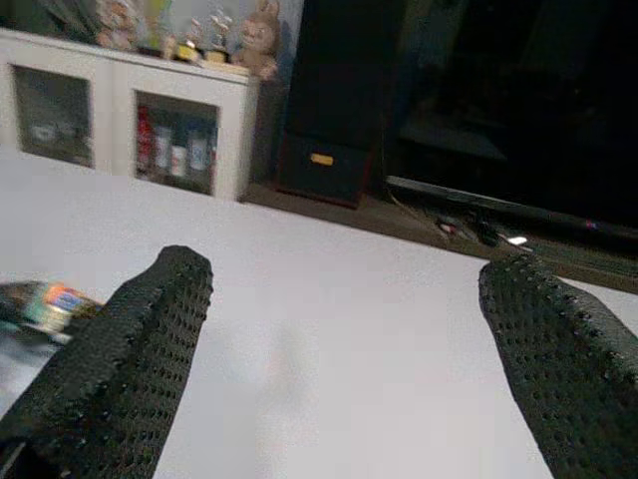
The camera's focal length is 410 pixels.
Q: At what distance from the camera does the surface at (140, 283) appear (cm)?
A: 7.3
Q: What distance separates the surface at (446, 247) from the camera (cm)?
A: 98.4
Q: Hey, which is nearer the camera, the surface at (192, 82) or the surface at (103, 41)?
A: surface at (192, 82)
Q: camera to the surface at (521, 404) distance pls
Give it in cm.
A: 8.3
